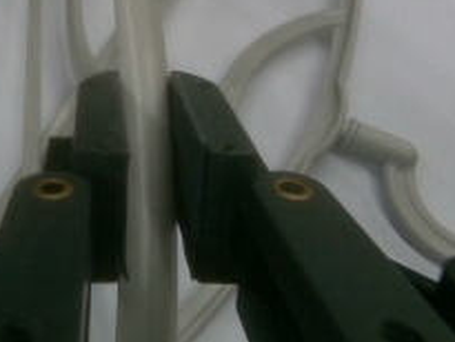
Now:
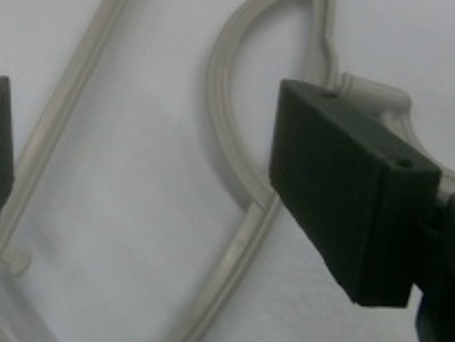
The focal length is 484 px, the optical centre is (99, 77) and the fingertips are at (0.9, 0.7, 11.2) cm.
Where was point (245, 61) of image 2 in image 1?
[257, 90]
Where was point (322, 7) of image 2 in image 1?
[341, 49]
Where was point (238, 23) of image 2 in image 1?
[256, 52]
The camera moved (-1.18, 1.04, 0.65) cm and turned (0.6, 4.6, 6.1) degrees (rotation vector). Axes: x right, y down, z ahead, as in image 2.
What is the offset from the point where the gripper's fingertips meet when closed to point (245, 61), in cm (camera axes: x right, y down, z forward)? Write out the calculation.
Match in image 1: (257, 90)
Lens distortion: small
Without the rotation = (257, 90) rotated by (-0.6, -4.6, -6.1) degrees = (216, 80)
Disparity in x = 216 - 245 = -29 px
Pixels from centre = 216 - 99 = 117 px
Depth = (focal length * move right - pixels from centre * move ahead) / disparity = (484 * (-1.18) - 117 * 0.65) / (-29) = (-571.12 - 76.05) / (-29) = -647.17 / (-29) = 22.3 cm
Right of the camera = (x - centre x) * depth / focal length = (245 - 99) * 22.3 / 484 = 6.7 cm
Down from the camera = (y - centre y) * depth / focal length = (61 - 77) * 22.3 / 484 = -0.7 cm
Offset = (right, down, depth) - fingertips = (6.7, -0.7, 22.3) - (0.9, 0.7, 11.2) = (5.8, -1.4, 11.1) cm
Between the fingers? no
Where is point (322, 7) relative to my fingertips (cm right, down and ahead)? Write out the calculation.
Match in image 1: (341, 49)
Lens distortion: small
Without the rotation = (341, 49) rotated by (-0.6, -4.6, -6.1) degrees = (290, 32)
Disparity in x = 290 - 322 = -32 px
Pixels from centre = 290 - 99 = 191 px
Depth = (focal length * move right - pixels from centre * move ahead) / disparity = (484 * (-1.18) - 191 * 0.65) / (-32) = (-571.12 - 124.15) / (-32) = -695.27 / (-32) = 21.7 cm
Right of the camera = (x - centre x) * depth / focal length = (322 - 99) * 21.7 / 484 = 10.0 cm
Down from the camera = (y - centre y) * depth / focal length = (7 - 77) * 21.7 / 484 = -3.1 cm
Offset = (right, down, depth) - fingertips = (10.0, -3.1, 21.7) - (0.9, 0.7, 11.2) = (9.1, -3.8, 10.5) cm
Between the fingers? no
